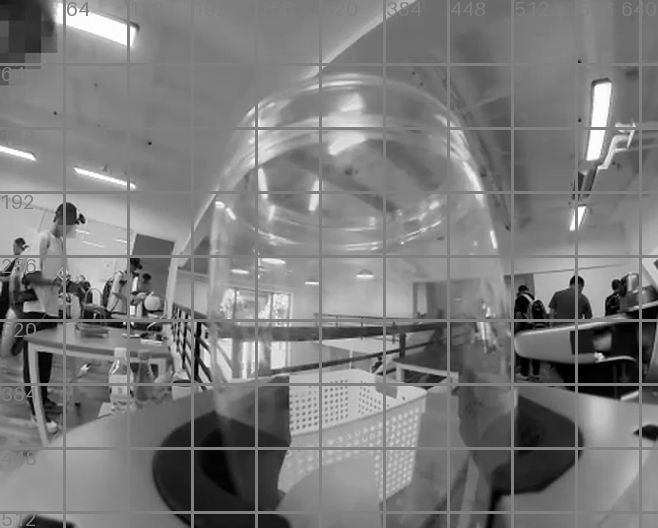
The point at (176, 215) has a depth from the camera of 4.67 m.
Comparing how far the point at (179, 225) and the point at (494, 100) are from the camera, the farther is the point at (179, 225).
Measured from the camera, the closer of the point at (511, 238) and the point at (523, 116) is the point at (523, 116).
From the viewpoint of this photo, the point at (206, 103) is 2.65 m away.
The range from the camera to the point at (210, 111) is 2.78 m.
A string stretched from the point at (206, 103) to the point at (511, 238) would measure 6.89 m.
